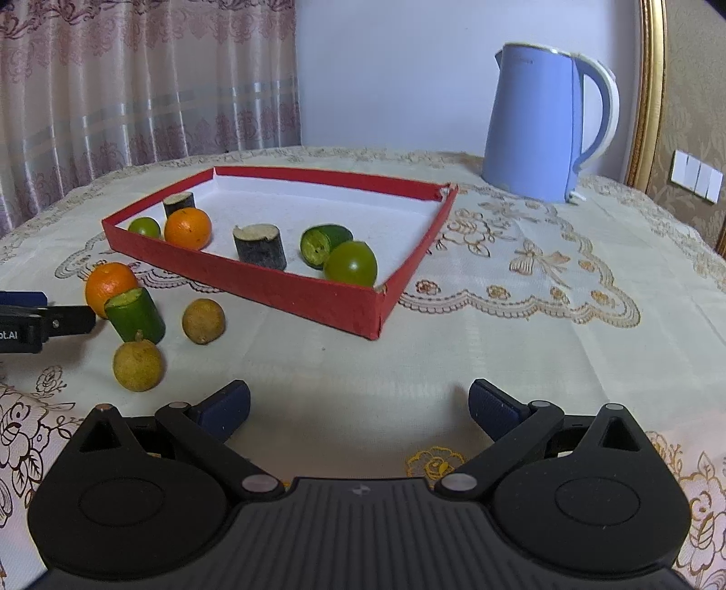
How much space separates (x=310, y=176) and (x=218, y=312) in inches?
8.97

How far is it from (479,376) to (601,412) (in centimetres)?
9.7

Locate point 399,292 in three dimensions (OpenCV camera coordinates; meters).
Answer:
(0.024, -0.007, 0.208)

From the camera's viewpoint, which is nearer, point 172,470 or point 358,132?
point 172,470

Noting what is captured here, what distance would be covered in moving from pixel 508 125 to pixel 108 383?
20.45 inches

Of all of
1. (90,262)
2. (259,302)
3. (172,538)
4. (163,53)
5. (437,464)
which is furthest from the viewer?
(163,53)

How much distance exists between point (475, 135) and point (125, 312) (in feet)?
3.555

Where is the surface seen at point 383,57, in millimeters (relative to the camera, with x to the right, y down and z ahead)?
(78, -836, 939)

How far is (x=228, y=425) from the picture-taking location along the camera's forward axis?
0.107 metres

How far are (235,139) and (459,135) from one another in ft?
2.609

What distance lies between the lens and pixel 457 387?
0.165 m

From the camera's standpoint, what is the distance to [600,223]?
360 millimetres

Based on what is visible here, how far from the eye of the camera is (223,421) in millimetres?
104

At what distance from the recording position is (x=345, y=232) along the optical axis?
9.87 inches

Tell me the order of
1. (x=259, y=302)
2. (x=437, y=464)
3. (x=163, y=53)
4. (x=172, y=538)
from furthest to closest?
(x=163, y=53)
(x=259, y=302)
(x=437, y=464)
(x=172, y=538)

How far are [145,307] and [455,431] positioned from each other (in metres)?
0.184

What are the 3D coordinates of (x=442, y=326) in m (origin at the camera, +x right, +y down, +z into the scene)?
(0.050, 0.014, 0.203)

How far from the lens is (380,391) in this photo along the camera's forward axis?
16.4 centimetres

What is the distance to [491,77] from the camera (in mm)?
815

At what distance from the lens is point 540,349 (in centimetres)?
18.5

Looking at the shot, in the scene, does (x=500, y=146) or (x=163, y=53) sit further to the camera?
(x=163, y=53)

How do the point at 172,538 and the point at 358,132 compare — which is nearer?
the point at 172,538

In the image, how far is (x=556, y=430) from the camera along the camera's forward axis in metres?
0.077
